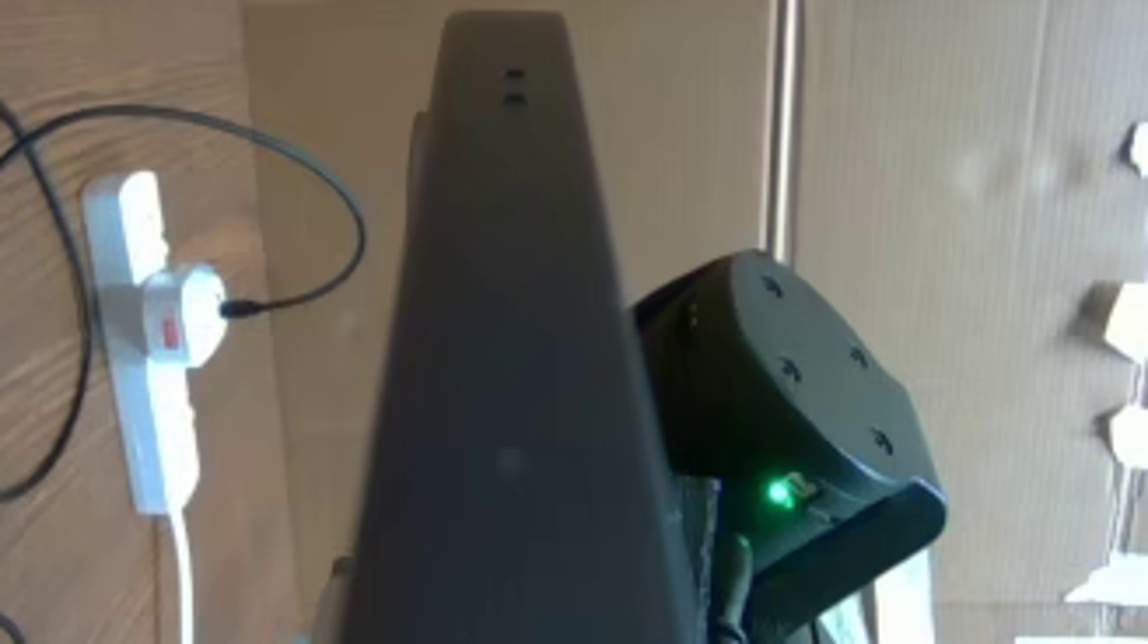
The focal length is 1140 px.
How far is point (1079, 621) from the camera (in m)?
1.02
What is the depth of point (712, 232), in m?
0.95
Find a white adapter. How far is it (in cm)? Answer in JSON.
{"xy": [162, 320], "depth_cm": 63.5}
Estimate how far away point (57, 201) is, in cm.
59.0
